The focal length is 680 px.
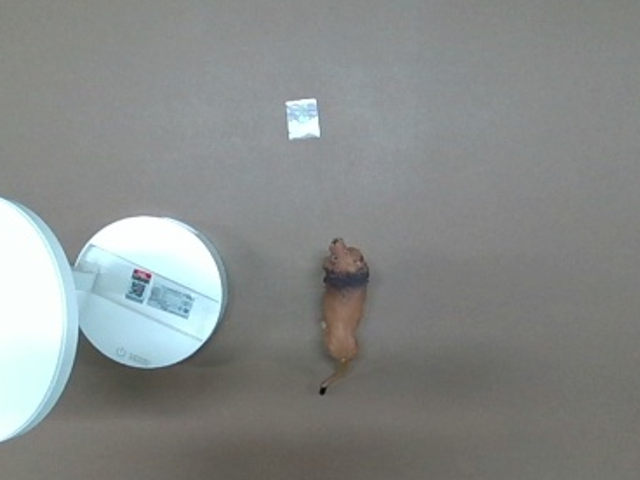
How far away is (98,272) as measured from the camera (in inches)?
19.78

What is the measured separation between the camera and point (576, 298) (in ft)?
1.790

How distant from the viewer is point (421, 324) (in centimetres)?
54.3

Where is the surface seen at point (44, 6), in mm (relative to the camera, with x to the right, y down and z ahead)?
(-215, -182, 529)

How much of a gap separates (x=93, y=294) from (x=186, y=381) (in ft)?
0.344

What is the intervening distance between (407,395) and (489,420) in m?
0.070

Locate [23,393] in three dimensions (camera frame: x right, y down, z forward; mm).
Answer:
(-130, 67, 283)

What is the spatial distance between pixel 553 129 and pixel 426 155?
10.0cm

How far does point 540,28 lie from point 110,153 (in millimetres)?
346

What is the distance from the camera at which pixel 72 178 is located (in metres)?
0.533

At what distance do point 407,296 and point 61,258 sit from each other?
309 mm

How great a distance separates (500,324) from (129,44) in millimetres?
366

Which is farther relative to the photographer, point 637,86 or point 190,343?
point 637,86

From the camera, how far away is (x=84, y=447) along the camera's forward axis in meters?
0.539

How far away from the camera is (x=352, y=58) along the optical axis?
1.760ft

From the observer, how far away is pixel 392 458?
1.788 feet

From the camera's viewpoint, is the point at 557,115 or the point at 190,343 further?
the point at 557,115

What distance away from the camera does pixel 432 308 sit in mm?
543

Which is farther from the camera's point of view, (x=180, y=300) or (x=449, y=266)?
(x=449, y=266)

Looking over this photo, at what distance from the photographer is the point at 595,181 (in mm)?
544

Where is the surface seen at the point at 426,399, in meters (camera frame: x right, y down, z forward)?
(0.087, 0.130, 0.545)
